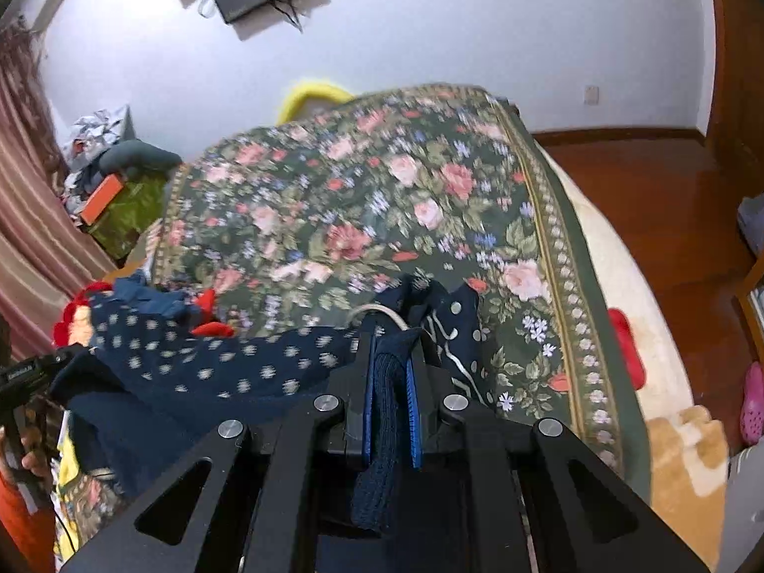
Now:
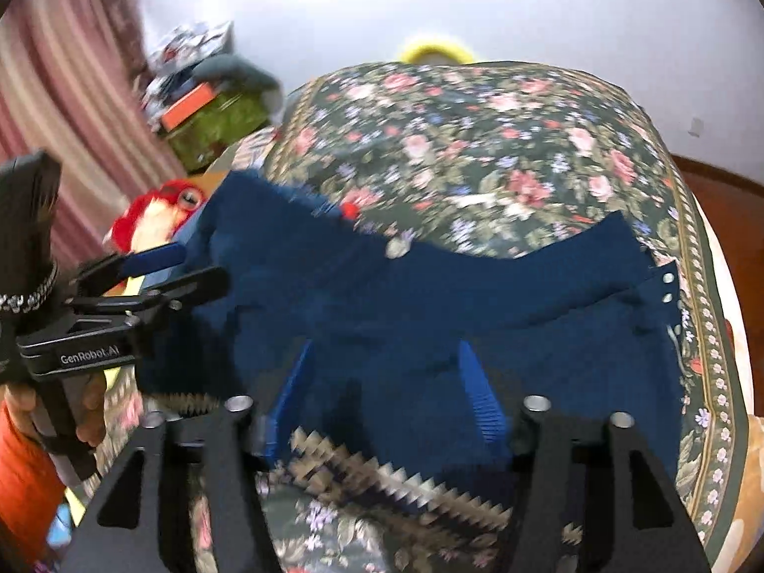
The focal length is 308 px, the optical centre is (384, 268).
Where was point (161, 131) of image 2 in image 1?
[83, 226]
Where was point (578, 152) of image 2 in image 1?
[399, 184]
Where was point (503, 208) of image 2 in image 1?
[306, 275]
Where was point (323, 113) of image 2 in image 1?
[188, 202]
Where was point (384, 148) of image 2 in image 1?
[238, 227]
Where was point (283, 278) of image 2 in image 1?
[135, 377]
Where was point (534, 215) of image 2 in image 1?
[333, 274]
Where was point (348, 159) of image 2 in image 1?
[211, 243]
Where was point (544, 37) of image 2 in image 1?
[414, 54]
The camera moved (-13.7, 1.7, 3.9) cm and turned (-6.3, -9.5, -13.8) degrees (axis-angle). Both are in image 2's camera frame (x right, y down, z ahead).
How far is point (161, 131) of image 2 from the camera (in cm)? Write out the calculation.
Same point in image 1: (83, 226)
Lens distortion: too large to triangulate
Depth ~ 120.9 cm
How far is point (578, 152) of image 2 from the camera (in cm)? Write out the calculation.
Same point in image 1: (399, 184)
Lens distortion: too large to triangulate
Depth ~ 31.2 cm
